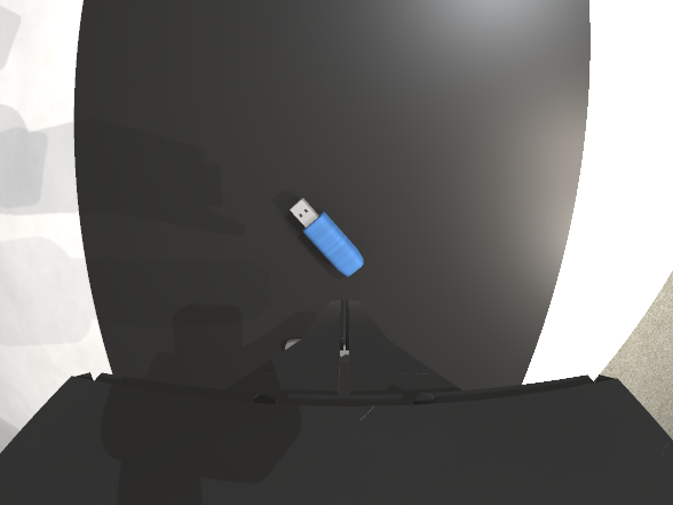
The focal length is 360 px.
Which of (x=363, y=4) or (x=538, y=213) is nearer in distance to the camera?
(x=363, y=4)

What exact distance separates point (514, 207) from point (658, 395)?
1.816 meters

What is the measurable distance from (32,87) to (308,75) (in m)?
0.199

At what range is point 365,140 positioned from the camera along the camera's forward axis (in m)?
0.170

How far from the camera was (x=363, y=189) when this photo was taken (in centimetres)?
17.8

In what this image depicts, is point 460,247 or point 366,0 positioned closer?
point 366,0

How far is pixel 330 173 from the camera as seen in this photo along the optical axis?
0.177 meters

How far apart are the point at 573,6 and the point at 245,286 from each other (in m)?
0.249

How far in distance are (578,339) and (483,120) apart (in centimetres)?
15.8

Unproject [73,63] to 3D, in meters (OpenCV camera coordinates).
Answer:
(-0.166, -0.120, 0.163)

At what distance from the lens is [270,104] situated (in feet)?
0.548

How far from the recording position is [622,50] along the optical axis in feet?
0.456

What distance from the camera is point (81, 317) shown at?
222 mm

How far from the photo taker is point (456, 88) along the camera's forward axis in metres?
0.158

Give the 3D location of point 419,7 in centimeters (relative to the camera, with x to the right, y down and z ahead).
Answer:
(4.1, -12.1, 14.6)

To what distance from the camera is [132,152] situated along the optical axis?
0.179m
